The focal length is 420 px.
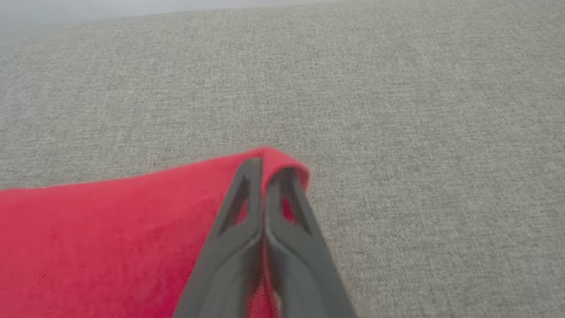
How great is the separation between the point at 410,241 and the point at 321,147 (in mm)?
54

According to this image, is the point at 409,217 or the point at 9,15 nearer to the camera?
the point at 409,217

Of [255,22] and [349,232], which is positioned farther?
[255,22]

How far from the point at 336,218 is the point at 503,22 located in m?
0.175

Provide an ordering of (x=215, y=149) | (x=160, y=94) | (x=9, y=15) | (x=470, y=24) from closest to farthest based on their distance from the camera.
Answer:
1. (x=215, y=149)
2. (x=160, y=94)
3. (x=470, y=24)
4. (x=9, y=15)

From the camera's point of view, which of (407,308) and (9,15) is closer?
(407,308)

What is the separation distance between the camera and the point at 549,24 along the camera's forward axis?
0.241 m

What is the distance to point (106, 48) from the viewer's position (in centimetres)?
24.8

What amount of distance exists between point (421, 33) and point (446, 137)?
8.6cm

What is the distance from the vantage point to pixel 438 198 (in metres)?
0.160

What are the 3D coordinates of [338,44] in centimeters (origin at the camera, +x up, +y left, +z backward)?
(6.4, -3.2, -23.5)

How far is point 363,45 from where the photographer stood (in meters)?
0.232

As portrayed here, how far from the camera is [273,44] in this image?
23.8 cm

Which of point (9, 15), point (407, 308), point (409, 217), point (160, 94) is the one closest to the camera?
point (407, 308)

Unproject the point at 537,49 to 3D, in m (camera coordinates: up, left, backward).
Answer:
(0.059, -0.137, -0.223)

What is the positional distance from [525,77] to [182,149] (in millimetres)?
170

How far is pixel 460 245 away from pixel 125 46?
20.7 centimetres

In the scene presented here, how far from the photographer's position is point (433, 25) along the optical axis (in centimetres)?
24.4

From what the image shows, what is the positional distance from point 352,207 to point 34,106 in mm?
165

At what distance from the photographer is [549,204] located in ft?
0.516

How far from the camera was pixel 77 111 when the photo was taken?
20.4 centimetres

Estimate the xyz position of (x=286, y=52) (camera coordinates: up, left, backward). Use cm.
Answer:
(5.8, -0.3, -23.1)

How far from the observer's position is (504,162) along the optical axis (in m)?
0.170
